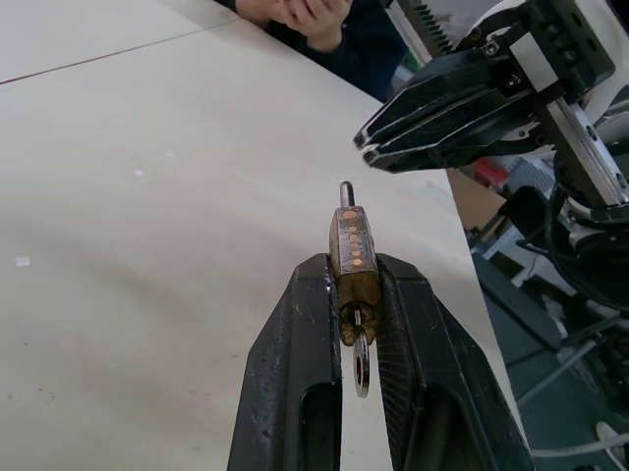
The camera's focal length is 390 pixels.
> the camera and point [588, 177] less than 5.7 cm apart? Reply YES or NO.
NO.
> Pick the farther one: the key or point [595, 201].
Point [595, 201].
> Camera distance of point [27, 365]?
13.2 cm.
